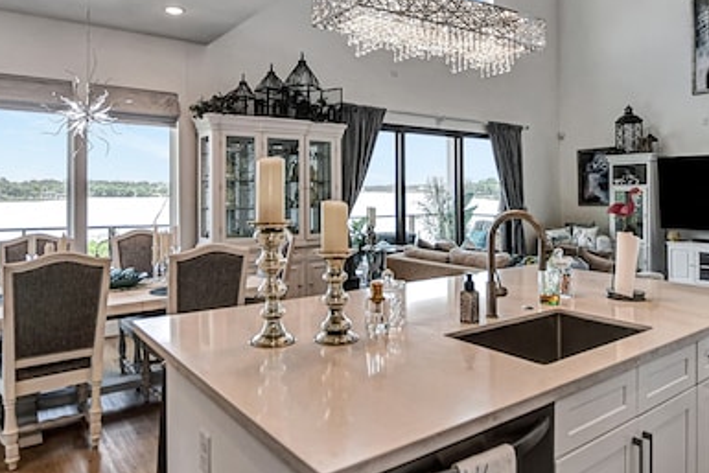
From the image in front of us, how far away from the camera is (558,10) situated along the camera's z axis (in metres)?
8.73

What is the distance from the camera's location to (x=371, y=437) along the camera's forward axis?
3.45ft

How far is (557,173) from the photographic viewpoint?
8.91 metres

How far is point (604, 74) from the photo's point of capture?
825cm

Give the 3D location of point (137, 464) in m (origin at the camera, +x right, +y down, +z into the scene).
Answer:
(-1.06, 1.10, 2.75)

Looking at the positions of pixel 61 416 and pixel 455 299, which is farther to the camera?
pixel 61 416

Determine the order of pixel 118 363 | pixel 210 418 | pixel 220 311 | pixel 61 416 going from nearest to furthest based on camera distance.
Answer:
1. pixel 210 418
2. pixel 220 311
3. pixel 61 416
4. pixel 118 363

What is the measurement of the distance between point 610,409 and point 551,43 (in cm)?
847

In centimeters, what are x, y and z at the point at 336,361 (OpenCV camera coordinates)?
(-5, 33, 150)

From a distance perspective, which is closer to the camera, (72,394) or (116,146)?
(72,394)

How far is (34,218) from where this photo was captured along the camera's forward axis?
15.7 ft

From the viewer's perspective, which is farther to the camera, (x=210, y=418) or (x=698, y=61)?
(x=698, y=61)

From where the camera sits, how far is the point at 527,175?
27.7 ft

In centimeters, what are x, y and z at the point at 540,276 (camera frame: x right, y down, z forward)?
(77, 16, 226)

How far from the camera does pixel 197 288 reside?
290cm

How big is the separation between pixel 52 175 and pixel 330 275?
4.22 m

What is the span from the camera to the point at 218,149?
4.98 m

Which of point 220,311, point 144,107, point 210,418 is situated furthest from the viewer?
point 144,107

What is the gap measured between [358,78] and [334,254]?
17.4 ft

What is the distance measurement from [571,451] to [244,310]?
47.7 inches

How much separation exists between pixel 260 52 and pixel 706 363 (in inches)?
198

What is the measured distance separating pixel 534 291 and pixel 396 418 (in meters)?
1.53

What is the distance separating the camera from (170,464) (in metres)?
1.74
